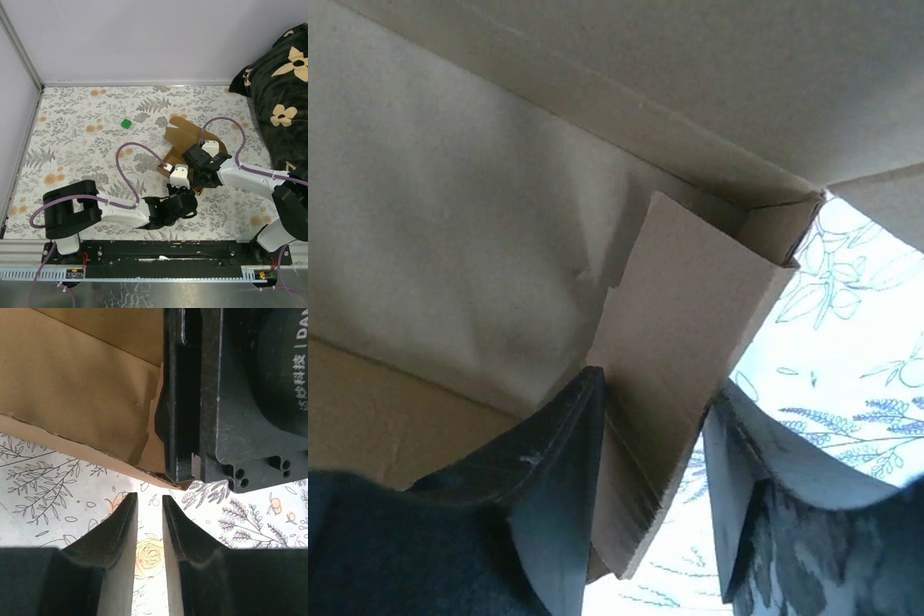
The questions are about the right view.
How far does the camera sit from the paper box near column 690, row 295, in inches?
about 5.2 inches
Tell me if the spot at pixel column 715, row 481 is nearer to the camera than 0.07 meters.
nope
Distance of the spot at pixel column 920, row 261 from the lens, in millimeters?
about 159 millimeters
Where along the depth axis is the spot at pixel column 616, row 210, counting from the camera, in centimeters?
about 15.7 centimeters
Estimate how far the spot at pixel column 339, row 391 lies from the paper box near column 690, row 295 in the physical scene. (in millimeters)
about 109 millimeters
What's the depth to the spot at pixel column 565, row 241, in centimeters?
about 16.0 centimeters
